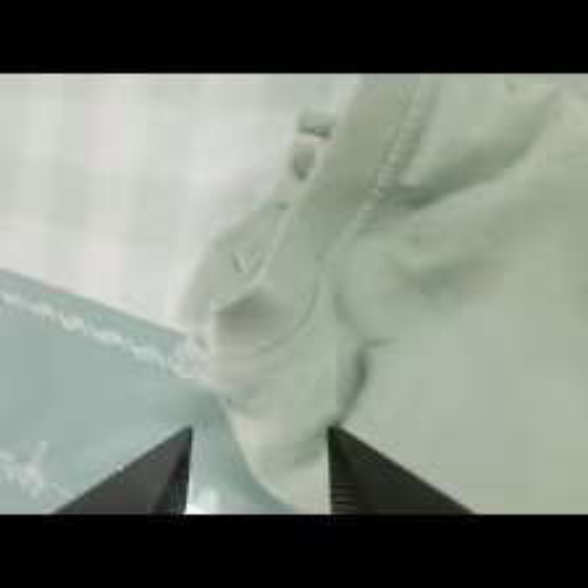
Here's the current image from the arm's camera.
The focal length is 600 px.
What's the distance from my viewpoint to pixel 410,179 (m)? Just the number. 0.258
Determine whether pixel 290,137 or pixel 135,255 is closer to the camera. pixel 290,137
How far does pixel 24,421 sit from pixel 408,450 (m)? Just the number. 0.315
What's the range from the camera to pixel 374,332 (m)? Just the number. 0.278
